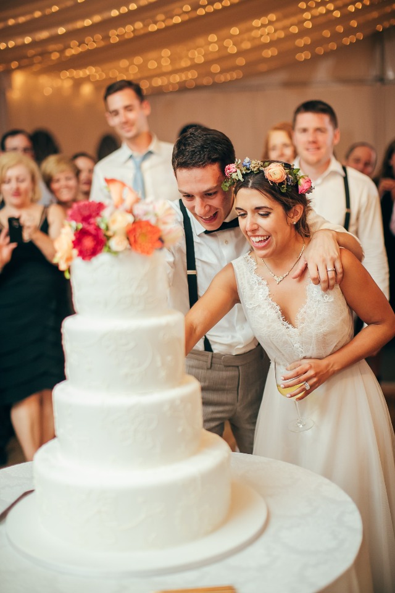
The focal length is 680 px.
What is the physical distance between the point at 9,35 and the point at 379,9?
3803 mm

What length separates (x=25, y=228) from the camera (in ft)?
14.0

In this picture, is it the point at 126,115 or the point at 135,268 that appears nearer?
the point at 135,268

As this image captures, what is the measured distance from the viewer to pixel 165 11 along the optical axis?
19.6 feet

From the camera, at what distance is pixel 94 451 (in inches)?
70.3

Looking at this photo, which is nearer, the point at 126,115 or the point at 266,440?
the point at 266,440

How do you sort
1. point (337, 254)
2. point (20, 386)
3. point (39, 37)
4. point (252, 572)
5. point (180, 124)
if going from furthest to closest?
point (180, 124) > point (39, 37) > point (20, 386) > point (337, 254) > point (252, 572)

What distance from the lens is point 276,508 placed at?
197 cm

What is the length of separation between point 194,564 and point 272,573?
194 mm

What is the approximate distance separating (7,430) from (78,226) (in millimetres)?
3539

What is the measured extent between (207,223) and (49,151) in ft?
14.4

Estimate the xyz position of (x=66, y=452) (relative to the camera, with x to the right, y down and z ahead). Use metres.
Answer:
(-0.36, 0.43, 1.85)

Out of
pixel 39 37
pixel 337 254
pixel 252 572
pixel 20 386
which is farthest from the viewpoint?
pixel 39 37

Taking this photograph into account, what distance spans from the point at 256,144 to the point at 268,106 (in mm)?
538

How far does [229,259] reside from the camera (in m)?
2.86

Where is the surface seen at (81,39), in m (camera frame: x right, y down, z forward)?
(-1.11, -2.45, 6.47)

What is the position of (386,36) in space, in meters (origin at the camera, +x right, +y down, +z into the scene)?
(2.52, -3.47, 9.02)

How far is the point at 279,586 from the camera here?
5.22 feet

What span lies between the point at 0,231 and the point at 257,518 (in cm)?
296

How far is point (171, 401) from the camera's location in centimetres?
179

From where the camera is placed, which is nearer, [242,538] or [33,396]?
[242,538]

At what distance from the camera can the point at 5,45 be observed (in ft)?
20.9

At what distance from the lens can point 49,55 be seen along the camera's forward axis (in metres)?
7.02
